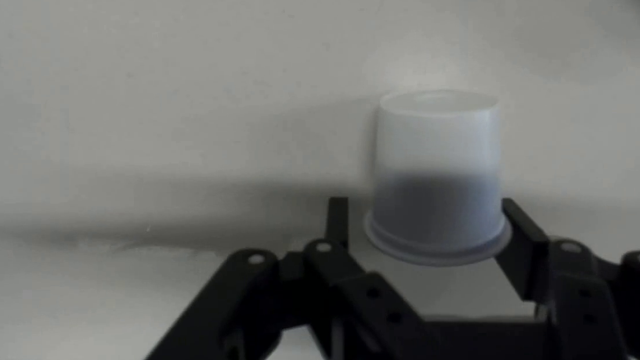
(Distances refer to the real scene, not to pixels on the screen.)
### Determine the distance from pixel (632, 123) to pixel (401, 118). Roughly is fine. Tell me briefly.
Best guess: 10 cm.

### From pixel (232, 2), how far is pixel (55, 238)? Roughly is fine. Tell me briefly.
Roughly 12 cm.

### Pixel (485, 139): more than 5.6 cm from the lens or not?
Yes

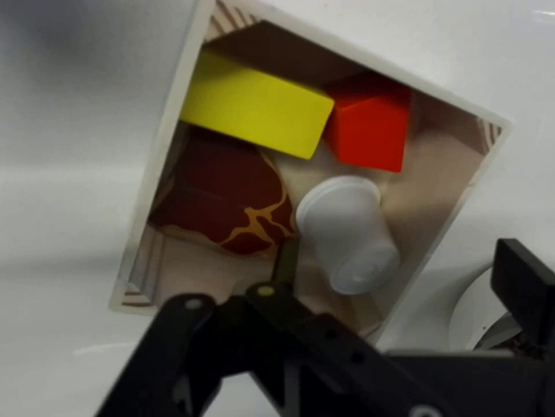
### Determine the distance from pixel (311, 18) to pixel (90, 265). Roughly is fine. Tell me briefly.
Best guess: 17 cm.

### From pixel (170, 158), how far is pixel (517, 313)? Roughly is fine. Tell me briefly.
Roughly 16 cm.

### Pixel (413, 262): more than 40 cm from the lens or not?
No

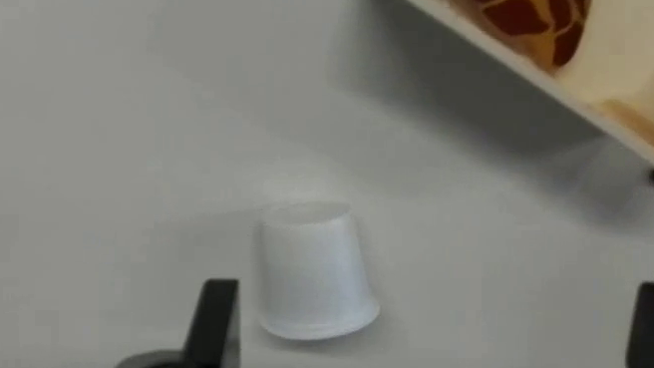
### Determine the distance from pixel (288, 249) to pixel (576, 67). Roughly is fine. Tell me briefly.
Best guess: 14 cm.

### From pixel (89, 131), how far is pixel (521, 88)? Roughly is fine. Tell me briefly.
Roughly 17 cm.

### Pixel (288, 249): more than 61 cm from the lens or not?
No

